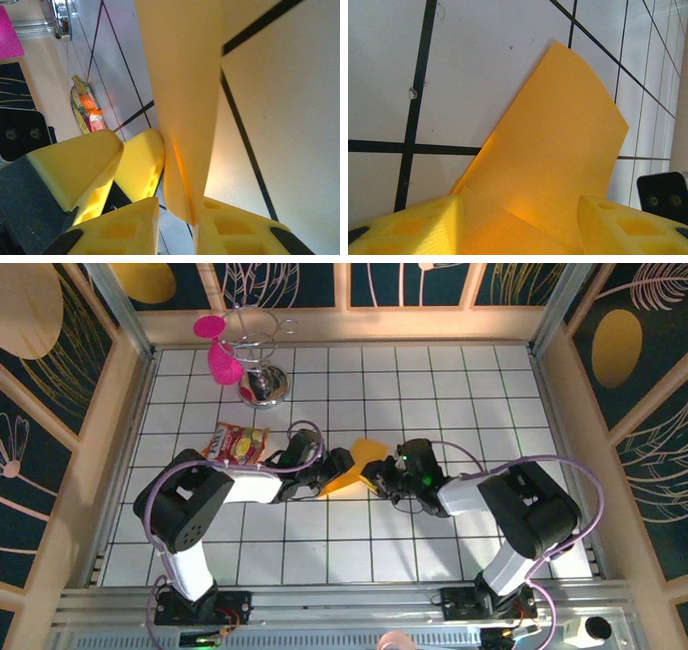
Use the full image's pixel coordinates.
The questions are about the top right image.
Input: Which is at less depth: the paper at (560, 143) or point (431, 103)?
Output: point (431, 103)
Input: Which is at less depth: point (622, 33) or point (493, 31)?
Output: point (493, 31)
Input: Which is at less depth: point (516, 131) or point (358, 162)?
Output: point (358, 162)
Input: Which is at less depth: point (389, 16) or point (493, 180)?
Output: point (389, 16)
Input: Could you work out the distance between point (493, 180) and the paper at (560, 143)?
Output: roughly 55 mm
Input: How far off is point (516, 131) from point (622, 33)?
Output: roughly 187 mm
